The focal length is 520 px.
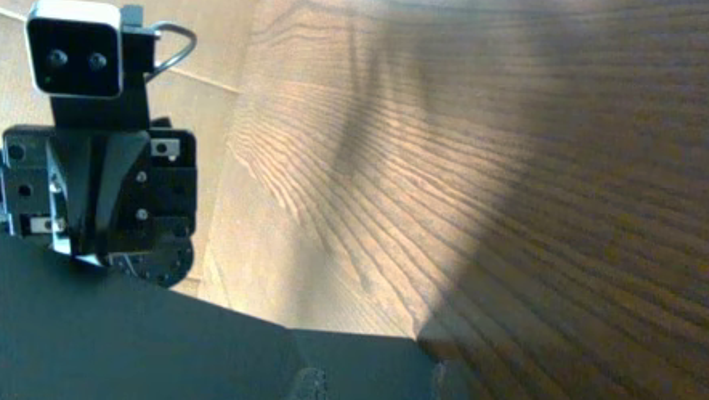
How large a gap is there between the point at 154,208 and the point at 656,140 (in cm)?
24.6

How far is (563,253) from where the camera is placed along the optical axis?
227 mm

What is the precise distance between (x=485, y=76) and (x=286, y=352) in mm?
184

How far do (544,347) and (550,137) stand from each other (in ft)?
0.308

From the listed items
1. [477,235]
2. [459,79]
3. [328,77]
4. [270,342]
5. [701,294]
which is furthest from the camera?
[328,77]

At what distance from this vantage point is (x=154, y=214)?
11.52 inches

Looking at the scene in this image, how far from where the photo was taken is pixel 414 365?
0.925 ft

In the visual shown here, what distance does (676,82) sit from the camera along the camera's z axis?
0.639 ft

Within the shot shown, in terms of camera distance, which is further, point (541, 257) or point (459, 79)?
point (459, 79)

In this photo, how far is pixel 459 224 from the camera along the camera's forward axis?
29.5cm

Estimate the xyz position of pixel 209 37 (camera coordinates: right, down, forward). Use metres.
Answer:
(-0.266, -0.296, 0.944)

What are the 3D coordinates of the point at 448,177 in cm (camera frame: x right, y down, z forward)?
(5.5, -1.3, 31.3)

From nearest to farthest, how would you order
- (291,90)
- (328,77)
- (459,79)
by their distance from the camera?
1. (459,79)
2. (328,77)
3. (291,90)

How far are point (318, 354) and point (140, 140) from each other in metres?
0.143

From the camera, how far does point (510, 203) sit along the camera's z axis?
26.1 cm

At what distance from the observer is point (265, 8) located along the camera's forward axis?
2.850ft

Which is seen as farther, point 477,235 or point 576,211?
point 477,235

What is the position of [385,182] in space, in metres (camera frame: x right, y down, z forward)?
(0.022, -0.013, 0.384)

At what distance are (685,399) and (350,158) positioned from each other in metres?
0.317

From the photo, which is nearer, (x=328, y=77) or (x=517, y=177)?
(x=517, y=177)

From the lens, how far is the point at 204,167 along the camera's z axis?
3.248 feet

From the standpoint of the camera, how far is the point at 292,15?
70.5 centimetres

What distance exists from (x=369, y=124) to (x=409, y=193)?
0.097 meters
